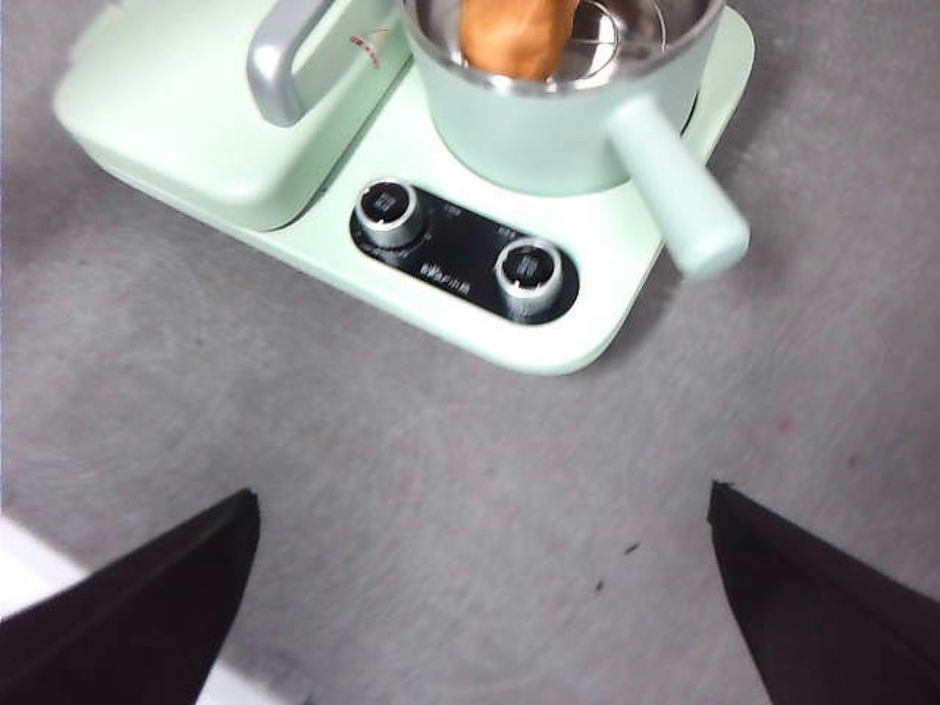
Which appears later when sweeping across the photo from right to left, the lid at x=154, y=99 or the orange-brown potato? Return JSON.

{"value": "the lid"}

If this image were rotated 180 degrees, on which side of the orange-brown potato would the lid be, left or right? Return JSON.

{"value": "right"}

